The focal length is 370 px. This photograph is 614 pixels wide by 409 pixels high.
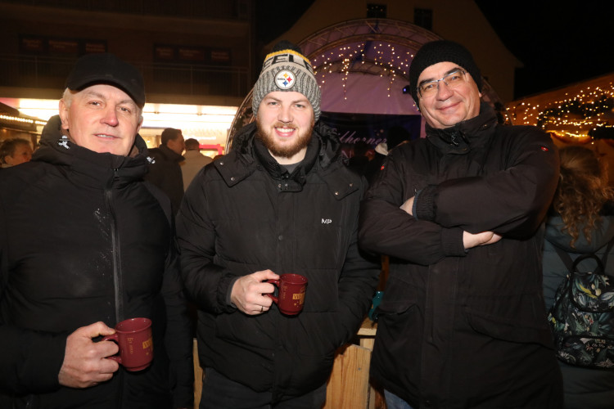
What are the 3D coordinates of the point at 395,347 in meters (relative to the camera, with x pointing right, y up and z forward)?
(0.44, -0.71, 1.83)

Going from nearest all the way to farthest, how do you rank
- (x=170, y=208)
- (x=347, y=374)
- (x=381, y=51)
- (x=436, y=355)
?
(x=436, y=355)
(x=170, y=208)
(x=347, y=374)
(x=381, y=51)

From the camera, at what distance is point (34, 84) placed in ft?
51.0

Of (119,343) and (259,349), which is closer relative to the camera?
(119,343)

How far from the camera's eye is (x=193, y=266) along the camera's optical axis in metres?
2.08

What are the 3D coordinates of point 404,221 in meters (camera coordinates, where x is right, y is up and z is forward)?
(0.46, -0.08, 1.75)

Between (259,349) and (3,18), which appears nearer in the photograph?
(259,349)

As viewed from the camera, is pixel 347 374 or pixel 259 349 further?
pixel 347 374

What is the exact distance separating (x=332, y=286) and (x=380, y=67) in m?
8.03

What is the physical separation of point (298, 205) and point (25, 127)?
1246cm

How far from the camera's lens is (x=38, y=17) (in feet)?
50.3

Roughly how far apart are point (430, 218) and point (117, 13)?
17618mm

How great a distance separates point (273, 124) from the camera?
2262 millimetres

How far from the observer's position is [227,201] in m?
2.12

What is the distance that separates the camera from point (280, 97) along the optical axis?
2355 mm

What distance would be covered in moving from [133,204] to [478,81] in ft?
6.53

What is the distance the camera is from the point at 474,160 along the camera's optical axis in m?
1.86

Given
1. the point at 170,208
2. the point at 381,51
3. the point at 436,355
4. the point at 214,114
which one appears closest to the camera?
the point at 436,355

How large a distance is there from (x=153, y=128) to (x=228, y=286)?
493 inches

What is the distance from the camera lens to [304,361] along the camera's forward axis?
6.57ft

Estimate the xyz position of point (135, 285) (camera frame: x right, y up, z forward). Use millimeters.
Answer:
(-808, -384, 1744)

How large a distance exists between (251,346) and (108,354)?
75cm

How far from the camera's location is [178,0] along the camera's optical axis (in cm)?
1597
